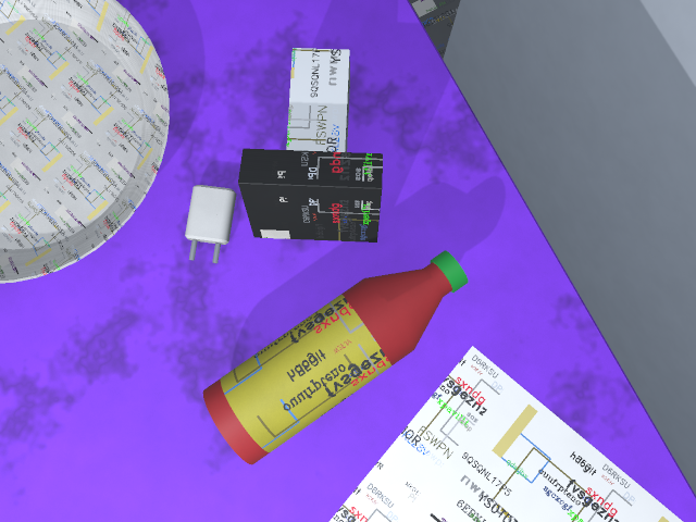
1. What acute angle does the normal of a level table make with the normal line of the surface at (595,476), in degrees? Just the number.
0
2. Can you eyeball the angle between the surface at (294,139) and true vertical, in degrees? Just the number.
90
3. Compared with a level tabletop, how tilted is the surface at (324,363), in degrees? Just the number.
6
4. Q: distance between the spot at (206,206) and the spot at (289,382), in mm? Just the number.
161
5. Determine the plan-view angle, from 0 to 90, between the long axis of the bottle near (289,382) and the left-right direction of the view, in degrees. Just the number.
35
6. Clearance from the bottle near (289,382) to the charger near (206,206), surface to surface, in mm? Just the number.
82
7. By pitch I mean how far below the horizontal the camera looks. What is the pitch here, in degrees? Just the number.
82
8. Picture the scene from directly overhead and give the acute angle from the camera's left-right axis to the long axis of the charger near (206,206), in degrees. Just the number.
82
